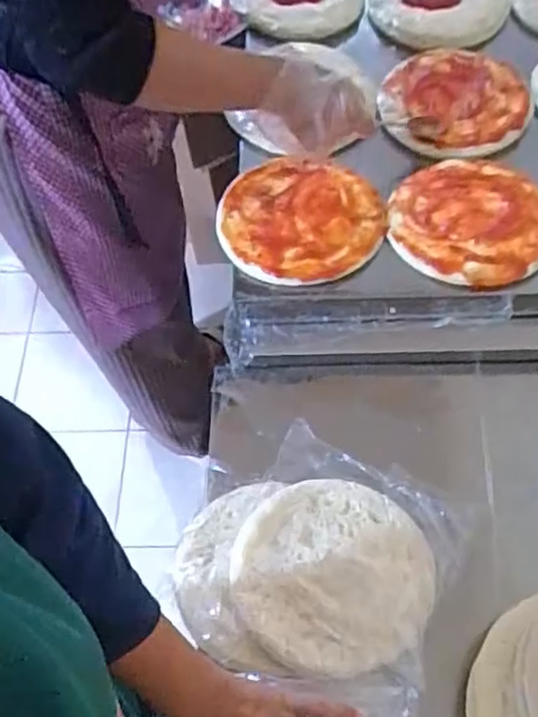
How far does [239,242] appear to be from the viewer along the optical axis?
832 millimetres

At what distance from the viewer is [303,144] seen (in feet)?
2.731

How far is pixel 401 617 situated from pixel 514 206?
0.515 meters

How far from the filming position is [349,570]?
627 mm

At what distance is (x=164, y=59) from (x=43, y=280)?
442 mm

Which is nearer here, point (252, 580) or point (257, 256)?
point (252, 580)

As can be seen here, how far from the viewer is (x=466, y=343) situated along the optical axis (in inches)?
30.74

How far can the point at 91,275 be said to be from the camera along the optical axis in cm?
100.9

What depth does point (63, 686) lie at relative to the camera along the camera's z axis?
0.205 metres

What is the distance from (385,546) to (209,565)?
0.185m

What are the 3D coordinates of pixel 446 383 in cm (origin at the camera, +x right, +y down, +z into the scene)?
(21.5, 3.8, 78.2)

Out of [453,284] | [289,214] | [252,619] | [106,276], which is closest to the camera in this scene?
[252,619]

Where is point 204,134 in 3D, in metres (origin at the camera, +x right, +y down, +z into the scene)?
(-0.136, -0.462, 1.563)

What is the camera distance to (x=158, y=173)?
3.568 feet

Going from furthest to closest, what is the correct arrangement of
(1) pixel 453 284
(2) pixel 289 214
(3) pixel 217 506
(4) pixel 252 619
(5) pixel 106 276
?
(5) pixel 106 276, (2) pixel 289 214, (1) pixel 453 284, (3) pixel 217 506, (4) pixel 252 619

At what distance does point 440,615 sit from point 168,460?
3.304ft

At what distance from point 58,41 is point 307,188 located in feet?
1.028

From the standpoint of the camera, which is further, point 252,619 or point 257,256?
point 257,256

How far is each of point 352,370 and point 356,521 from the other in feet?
0.695

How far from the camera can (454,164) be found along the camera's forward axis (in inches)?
34.86

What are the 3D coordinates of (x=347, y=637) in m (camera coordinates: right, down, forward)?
(0.078, 0.278, 0.595)

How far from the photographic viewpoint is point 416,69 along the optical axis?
1014 millimetres

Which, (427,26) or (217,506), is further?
(427,26)
